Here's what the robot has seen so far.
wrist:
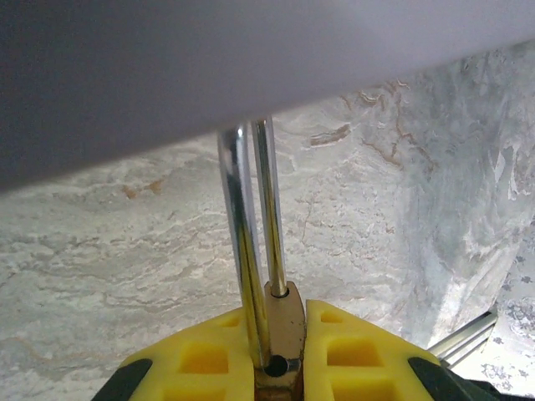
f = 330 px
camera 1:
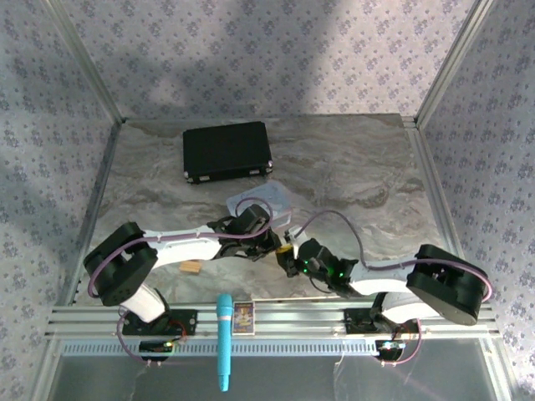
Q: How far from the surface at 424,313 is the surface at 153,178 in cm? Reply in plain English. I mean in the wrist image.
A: As the crow flies, the surface at 153,178 to the surface at 424,313 is 28.8 centimeters.
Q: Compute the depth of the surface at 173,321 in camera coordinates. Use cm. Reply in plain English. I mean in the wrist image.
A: From the lens, the surface at 173,321 is about 12.2 centimeters away.
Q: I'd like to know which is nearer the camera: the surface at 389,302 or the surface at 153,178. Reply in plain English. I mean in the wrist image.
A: Of the surface at 389,302 and the surface at 153,178, the shallower in depth is the surface at 153,178.
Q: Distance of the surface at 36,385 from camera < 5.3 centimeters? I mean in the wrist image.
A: No
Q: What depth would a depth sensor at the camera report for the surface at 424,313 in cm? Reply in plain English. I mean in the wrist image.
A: The surface at 424,313 has a depth from the camera of 29.9 centimeters.
